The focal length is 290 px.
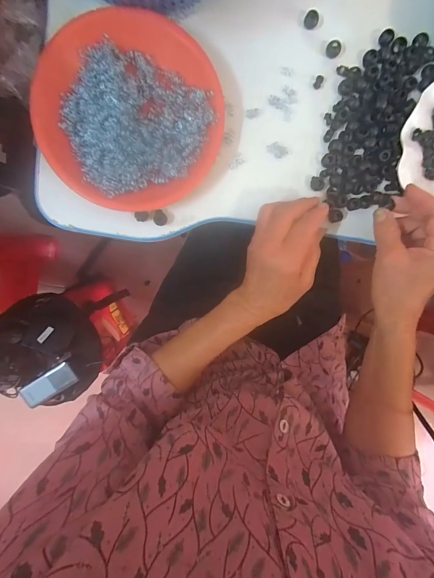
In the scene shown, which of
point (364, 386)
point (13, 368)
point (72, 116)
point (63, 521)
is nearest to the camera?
point (63, 521)

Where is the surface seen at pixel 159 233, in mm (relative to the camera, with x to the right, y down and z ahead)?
(-69, -68, 344)

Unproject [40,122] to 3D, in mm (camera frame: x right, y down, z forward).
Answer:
(-181, -172, 295)

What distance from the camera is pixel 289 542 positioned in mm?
200

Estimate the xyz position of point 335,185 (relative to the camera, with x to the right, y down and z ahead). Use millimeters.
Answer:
(139, -123, 335)

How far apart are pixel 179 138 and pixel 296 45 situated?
16.9 cm

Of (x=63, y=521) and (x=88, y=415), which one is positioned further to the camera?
(x=88, y=415)

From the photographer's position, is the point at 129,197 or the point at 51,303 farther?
the point at 51,303

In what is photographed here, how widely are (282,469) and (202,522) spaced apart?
109 millimetres

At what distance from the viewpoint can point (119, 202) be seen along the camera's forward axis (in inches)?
12.65

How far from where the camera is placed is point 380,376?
31.8cm

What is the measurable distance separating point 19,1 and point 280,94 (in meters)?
0.297

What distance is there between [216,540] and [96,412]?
0.180 metres

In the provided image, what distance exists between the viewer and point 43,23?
311 millimetres

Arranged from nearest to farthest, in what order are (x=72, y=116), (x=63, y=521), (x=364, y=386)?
1. (x=63, y=521)
2. (x=72, y=116)
3. (x=364, y=386)

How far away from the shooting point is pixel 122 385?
32.9cm

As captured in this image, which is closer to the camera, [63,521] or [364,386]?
[63,521]

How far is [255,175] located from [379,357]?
0.251 meters

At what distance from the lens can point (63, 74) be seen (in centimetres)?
30.0

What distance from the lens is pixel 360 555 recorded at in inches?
8.54

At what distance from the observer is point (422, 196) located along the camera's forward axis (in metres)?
0.283

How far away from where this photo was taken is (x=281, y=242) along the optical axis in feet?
0.959

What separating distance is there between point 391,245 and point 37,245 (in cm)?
93.8
